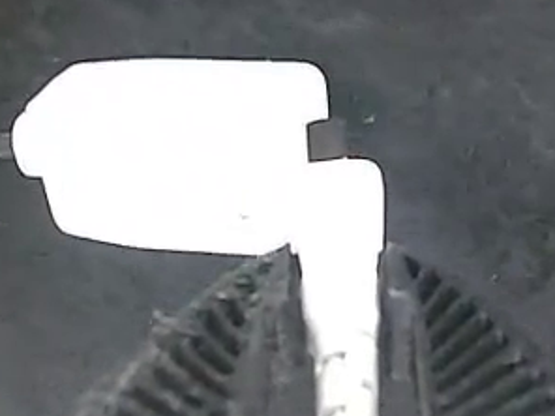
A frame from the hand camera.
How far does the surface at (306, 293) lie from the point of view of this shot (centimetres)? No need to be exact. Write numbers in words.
thirteen centimetres

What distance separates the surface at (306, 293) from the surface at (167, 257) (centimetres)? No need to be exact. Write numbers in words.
six centimetres

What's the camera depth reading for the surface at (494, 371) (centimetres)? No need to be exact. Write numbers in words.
ten centimetres

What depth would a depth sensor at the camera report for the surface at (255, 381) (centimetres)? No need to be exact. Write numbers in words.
ten centimetres

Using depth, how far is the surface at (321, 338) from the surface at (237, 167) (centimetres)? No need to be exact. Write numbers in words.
three centimetres

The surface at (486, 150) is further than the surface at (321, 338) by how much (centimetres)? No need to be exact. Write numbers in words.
three centimetres

